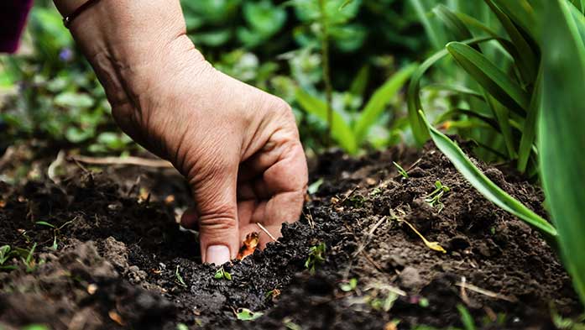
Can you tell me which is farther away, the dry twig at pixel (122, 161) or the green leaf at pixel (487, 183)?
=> dry twig
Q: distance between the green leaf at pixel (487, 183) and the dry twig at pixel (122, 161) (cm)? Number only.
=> 39.9
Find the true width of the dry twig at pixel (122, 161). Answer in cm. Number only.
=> 0.7
